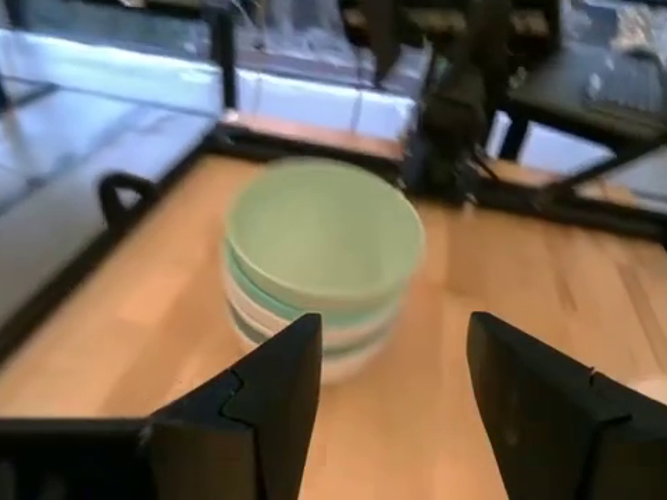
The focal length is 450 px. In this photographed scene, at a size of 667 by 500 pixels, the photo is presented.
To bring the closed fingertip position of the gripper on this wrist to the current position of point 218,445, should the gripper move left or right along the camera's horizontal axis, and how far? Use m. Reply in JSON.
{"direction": "left", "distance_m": 0.027}

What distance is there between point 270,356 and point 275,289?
217 mm

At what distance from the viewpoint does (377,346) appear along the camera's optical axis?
36.0 centimetres

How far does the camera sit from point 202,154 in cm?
71.2

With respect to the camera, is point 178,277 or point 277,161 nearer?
point 178,277

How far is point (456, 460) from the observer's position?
14.44 inches

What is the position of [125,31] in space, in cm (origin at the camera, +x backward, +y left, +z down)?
(-344.1, 156.1, -164.9)

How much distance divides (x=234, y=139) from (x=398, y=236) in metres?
0.471

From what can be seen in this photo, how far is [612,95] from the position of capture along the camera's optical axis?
894 millimetres

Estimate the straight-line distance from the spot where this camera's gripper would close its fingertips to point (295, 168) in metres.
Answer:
0.281

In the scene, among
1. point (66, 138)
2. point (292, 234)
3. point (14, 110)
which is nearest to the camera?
point (292, 234)

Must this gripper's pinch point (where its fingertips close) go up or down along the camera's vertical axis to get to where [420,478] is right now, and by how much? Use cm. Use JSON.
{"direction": "down", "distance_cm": 16.2}

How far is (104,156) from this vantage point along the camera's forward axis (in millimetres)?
2442

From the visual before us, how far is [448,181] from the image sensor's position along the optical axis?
66.8cm

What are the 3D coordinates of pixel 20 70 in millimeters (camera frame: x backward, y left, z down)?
(-3160, 2147, -1235)

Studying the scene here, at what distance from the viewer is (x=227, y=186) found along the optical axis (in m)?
0.656

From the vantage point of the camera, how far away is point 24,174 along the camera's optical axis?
223.4 cm

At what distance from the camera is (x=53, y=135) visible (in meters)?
2.558

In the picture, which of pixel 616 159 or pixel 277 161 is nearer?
pixel 616 159

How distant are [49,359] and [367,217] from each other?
0.311 meters

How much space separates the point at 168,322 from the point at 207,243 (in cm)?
12.9

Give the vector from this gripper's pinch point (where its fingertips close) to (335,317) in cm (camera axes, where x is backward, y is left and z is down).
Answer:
(-19.5, 1.3, 2.5)

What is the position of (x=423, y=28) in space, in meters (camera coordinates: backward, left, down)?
(-0.389, -0.079, -0.193)

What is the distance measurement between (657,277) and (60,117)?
308.3 centimetres

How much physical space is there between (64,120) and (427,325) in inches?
114.60

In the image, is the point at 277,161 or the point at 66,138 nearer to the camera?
the point at 277,161

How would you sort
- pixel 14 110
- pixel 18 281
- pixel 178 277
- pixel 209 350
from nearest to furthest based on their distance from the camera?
pixel 209 350, pixel 178 277, pixel 18 281, pixel 14 110
